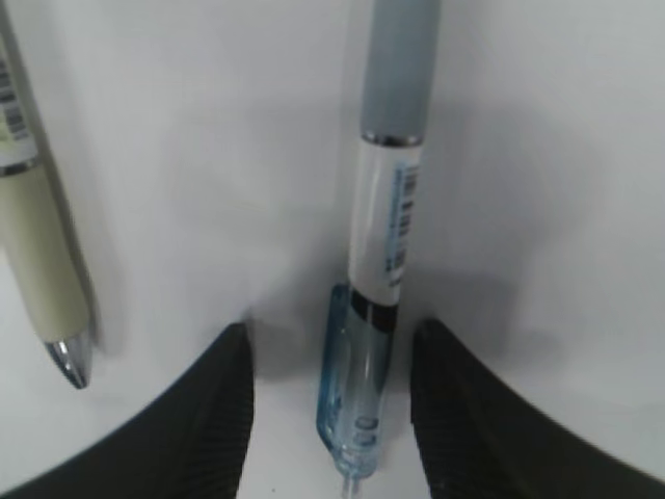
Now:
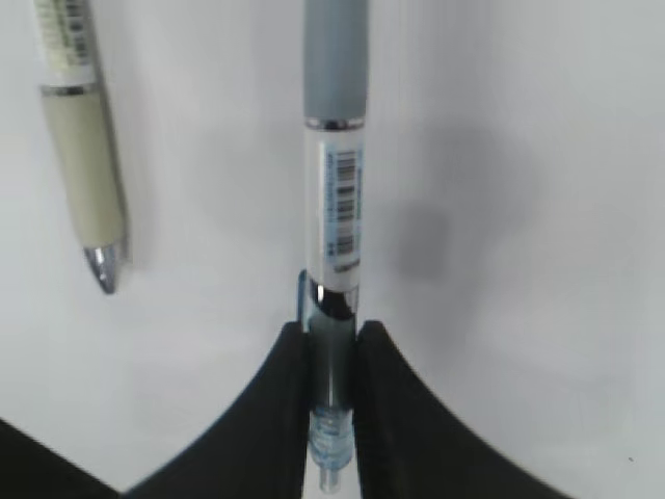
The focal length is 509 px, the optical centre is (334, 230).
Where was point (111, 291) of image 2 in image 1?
[83, 385]
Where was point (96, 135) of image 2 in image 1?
[44, 215]
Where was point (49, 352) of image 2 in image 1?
[26, 448]
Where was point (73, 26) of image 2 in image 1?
[2, 97]
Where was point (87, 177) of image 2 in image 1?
[39, 263]
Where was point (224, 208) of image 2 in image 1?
[203, 281]
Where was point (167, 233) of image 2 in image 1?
[141, 313]
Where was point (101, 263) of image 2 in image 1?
[66, 354]
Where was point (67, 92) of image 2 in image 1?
[5, 172]
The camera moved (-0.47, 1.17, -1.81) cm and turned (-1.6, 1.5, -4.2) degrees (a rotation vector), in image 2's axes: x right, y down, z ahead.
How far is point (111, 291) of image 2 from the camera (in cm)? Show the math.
Match in image 1: (83, 385)
Lens distortion: small
Without the rotation = (83, 385) rotated by (1.6, -1.5, 4.2) degrees = (58, 352)
Shift in y = 352 - 291 = 61 px
Pixels from centre = 352 - 230 = 122 px
Depth = (focal length * move down - pixels from centre * move ahead) / shift = (509 * 1.17 - 122 * (-1.81)) / 61 = (595.53 - (-220.82)) / 61 = 816.35 / 61 = 13.4 cm
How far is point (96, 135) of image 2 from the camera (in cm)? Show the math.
Match in image 1: (44, 215)
Lens distortion: small
Without the rotation = (44, 215) rotated by (1.6, -1.5, 4.2) degrees = (28, 178)
Shift in x = 28 - 96 = -68 px
Pixels from centre = 28 - 334 = -306 px
Depth = (focal length * move right - pixels from centre * move ahead) / shift = (509 * (-0.47) - (-306) * (-1.81)) / (-68) = (-239.23 - 553.86) / (-68) = -793.09 / (-68) = 11.7 cm
